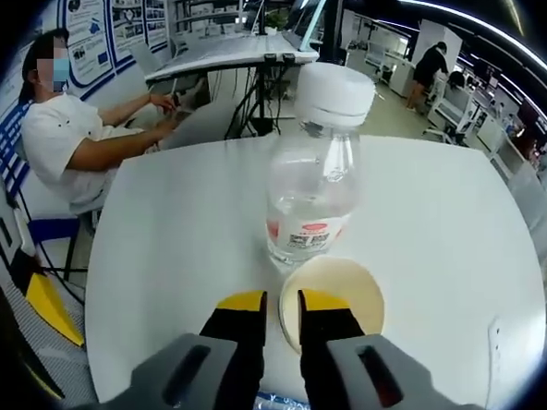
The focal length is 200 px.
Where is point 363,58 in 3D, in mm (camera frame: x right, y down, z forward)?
(2009, -3297, 3113)

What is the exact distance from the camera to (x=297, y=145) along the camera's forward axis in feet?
0.278

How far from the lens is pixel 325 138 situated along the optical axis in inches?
2.92

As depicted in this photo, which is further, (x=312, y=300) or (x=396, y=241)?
(x=396, y=241)

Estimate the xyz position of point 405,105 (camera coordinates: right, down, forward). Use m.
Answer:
(2.313, -1.751, 2.528)

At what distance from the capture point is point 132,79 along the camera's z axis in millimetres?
1060

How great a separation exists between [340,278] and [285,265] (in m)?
0.063

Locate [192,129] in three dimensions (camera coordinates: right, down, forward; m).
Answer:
(-0.267, -0.247, 0.569)

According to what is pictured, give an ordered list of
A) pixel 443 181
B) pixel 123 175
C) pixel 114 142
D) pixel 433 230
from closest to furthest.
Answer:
pixel 433 230 → pixel 123 175 → pixel 443 181 → pixel 114 142

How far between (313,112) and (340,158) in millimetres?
24

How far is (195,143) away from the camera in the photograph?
0.542m

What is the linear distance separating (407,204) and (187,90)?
197.1 cm

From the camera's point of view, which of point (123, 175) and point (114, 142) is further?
point (114, 142)

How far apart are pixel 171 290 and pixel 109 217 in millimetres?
161

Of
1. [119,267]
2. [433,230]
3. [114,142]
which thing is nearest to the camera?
[119,267]

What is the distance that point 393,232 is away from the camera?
8.62 inches

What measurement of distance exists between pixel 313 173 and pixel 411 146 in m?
0.412

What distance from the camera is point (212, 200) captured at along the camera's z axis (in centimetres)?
23.8

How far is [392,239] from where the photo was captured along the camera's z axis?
0.699ft

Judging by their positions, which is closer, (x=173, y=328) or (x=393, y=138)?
(x=173, y=328)

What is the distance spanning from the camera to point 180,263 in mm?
188

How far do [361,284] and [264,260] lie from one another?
4.23 inches

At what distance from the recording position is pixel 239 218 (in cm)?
22.5
